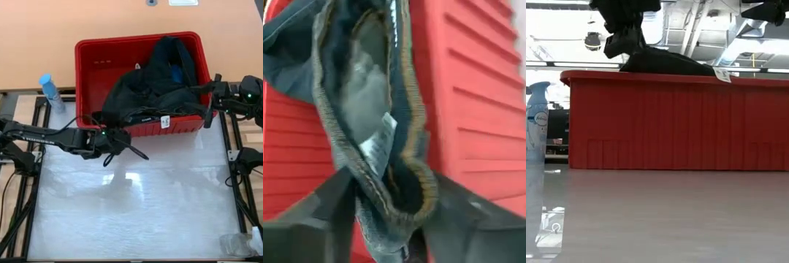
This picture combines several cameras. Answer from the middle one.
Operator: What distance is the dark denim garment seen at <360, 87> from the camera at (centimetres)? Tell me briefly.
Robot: The range from the camera to the dark denim garment seen at <360, 87> is 11.3 cm.
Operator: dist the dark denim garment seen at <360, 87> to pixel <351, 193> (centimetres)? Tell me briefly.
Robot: Straight-line distance, the dark denim garment seen at <360, 87> to pixel <351, 193>: 5.7 cm.
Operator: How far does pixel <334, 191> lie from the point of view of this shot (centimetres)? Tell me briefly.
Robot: The camera sees pixel <334, 191> at a depth of 7.4 cm.
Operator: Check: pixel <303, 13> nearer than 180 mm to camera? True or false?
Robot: False.
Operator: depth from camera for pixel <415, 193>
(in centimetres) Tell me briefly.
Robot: Pixel <415, 193> has a depth from the camera of 8.9 cm.
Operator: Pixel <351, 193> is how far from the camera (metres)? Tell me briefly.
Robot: Measured from the camera, pixel <351, 193> is 0.073 m away.
